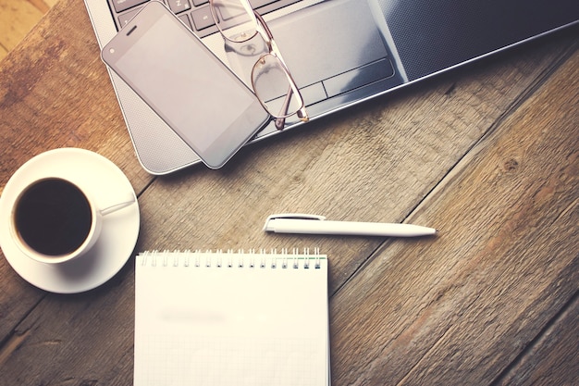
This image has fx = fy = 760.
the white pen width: 0.9 centimeters
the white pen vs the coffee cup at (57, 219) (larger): The white pen
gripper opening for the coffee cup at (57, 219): 6.5 centimeters
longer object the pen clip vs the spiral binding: The spiral binding
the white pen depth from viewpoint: 61.2 centimeters
